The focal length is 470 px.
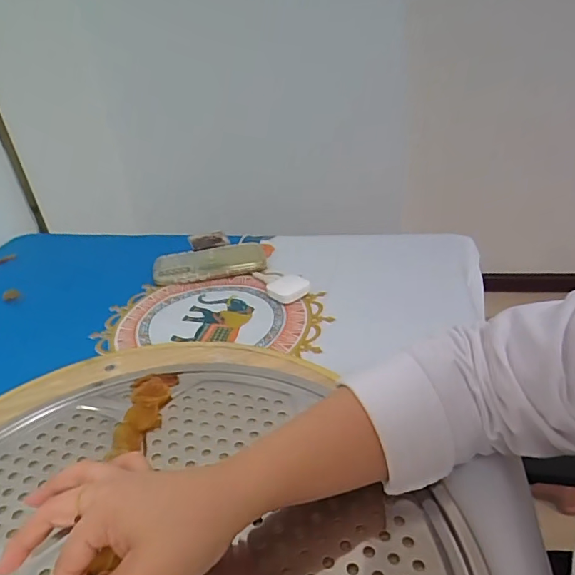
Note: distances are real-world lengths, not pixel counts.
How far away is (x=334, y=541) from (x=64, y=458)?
0.245 meters

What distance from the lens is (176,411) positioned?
1.478ft

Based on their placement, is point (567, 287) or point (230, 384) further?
point (567, 287)

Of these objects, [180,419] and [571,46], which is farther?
[571,46]

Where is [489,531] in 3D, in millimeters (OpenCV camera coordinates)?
(141, 170, 330)

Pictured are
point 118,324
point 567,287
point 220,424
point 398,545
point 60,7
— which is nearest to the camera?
point 398,545

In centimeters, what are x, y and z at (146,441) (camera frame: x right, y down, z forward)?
(-12.6, 13.8, 42.1)

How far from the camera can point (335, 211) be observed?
3.510ft

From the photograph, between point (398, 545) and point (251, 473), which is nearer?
point (251, 473)

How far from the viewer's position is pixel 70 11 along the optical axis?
0.672m

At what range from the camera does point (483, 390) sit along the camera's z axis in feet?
1.146

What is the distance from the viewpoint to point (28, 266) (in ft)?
2.472

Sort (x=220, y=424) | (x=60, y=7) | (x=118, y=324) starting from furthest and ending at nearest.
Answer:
1. (x=60, y=7)
2. (x=118, y=324)
3. (x=220, y=424)

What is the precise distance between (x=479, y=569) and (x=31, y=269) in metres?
0.714

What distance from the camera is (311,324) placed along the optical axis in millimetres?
562

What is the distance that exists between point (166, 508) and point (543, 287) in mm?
1710

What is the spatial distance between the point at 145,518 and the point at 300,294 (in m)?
0.372

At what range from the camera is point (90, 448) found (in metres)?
0.421

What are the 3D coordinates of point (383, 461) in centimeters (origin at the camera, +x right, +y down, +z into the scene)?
(6.9, 12.6, 34.2)

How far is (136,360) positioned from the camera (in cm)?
52.1

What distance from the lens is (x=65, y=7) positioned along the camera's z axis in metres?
0.668

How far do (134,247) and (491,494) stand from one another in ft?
2.041

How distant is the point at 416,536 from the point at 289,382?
186mm
